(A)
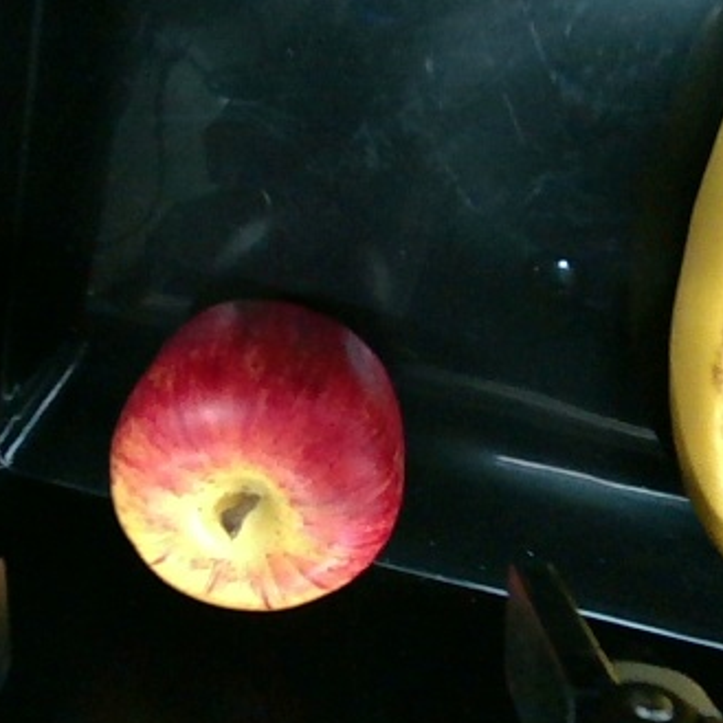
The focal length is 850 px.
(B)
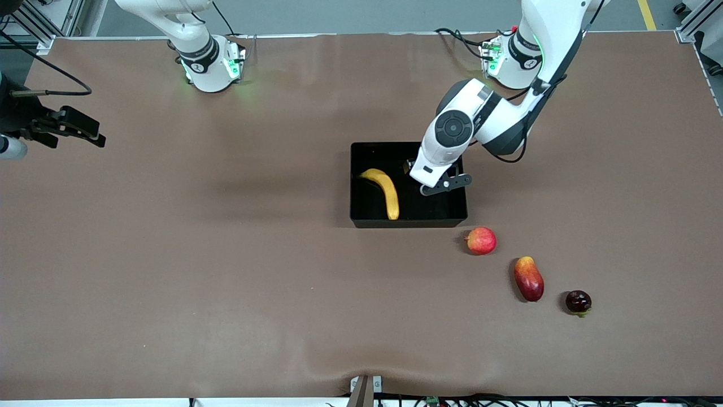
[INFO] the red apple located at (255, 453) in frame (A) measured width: 68mm
